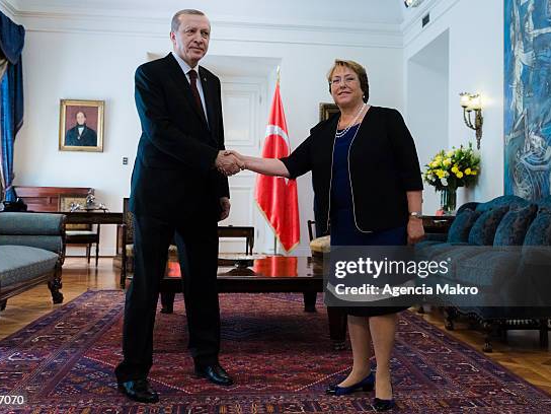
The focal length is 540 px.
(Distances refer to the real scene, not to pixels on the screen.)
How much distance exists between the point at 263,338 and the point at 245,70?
18.7ft

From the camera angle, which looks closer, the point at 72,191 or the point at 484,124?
the point at 484,124

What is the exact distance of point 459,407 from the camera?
6.32 feet

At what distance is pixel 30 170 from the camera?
7069 mm

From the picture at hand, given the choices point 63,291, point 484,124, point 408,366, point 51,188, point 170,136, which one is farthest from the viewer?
point 51,188

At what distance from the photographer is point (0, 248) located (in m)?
3.53

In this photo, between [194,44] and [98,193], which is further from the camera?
[98,193]

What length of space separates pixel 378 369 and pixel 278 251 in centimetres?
531

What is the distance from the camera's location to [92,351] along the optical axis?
2.62 meters

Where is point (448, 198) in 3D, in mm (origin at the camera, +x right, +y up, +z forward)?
(1773, 88, 5535)

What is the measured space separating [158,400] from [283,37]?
631cm

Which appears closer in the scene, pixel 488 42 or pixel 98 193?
pixel 488 42

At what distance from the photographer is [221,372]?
7.09ft

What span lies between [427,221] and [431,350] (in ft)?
7.56

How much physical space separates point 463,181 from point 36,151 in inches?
211

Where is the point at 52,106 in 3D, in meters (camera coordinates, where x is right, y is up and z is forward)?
(-2.98, 1.35, 7.12)

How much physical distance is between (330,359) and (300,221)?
4.84 meters

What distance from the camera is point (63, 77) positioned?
7130mm

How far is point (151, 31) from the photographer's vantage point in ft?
23.7

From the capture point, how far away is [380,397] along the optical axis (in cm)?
189

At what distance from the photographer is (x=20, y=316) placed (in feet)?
11.4

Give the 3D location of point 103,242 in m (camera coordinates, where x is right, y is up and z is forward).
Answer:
(-2.33, -0.47, 7.25)

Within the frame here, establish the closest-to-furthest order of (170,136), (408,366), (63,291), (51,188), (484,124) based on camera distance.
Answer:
(170,136) → (408,366) → (63,291) → (484,124) → (51,188)
